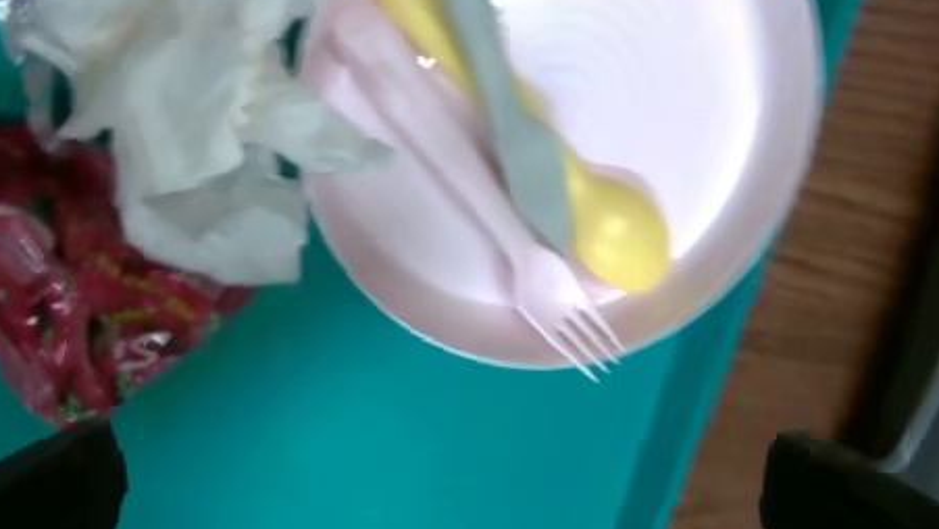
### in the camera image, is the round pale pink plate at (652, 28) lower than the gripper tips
no

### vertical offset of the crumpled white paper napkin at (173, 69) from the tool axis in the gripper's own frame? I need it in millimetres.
28 millimetres up

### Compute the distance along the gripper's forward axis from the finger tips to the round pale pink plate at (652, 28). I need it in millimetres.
176 millimetres

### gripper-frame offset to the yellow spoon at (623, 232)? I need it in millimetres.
67 millimetres right; 45 millimetres down; 156 millimetres forward

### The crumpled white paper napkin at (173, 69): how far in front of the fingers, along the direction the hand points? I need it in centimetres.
10.7 centimetres

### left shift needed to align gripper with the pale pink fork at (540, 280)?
no

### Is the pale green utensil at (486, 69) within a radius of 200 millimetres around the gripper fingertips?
yes

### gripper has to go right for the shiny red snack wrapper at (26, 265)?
no

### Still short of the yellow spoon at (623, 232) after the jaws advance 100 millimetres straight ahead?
yes

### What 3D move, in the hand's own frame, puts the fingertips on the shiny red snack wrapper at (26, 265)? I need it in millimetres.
121 millimetres left; 26 millimetres down; 98 millimetres forward

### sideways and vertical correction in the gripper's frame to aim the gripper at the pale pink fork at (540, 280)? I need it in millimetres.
35 millimetres right; 59 millimetres down

